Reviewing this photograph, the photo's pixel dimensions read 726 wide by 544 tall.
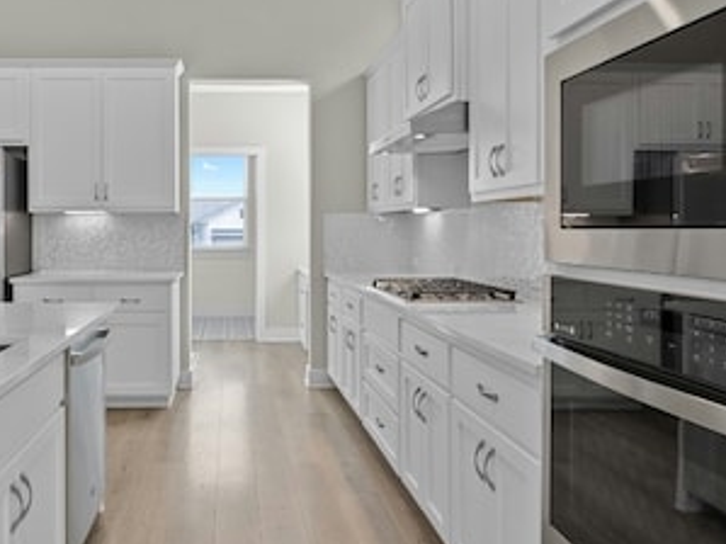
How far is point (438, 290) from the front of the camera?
12.7 ft

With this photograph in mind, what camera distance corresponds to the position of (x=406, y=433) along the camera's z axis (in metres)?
3.42

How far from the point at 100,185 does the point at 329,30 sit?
2024 mm

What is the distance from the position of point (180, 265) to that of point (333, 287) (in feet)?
3.76

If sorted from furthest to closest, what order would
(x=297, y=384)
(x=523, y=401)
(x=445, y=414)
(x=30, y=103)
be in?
(x=297, y=384)
(x=30, y=103)
(x=445, y=414)
(x=523, y=401)

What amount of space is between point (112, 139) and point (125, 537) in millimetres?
2988

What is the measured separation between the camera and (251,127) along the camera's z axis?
8.52 metres

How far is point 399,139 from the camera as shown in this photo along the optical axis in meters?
4.12

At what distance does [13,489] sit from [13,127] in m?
3.86

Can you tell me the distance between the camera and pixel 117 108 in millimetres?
5107

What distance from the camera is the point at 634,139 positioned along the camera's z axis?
1350 mm

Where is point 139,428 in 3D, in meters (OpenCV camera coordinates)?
(-1.34, 0.93, 4.59)

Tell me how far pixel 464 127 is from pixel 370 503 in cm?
166

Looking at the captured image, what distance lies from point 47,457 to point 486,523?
4.19ft

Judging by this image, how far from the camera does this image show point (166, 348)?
5.06m

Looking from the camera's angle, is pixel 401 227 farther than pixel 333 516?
Yes

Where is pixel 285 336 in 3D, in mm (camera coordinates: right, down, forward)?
(-861, 678, 8390)

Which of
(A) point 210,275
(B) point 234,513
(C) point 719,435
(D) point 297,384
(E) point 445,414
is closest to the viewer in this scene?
(C) point 719,435

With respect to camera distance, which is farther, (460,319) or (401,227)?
(401,227)

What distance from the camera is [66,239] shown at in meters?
5.45

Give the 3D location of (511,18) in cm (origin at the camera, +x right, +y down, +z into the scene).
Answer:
(47, -84, 264)

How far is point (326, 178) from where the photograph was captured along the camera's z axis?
5.80 metres

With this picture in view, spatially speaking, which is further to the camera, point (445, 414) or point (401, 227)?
point (401, 227)
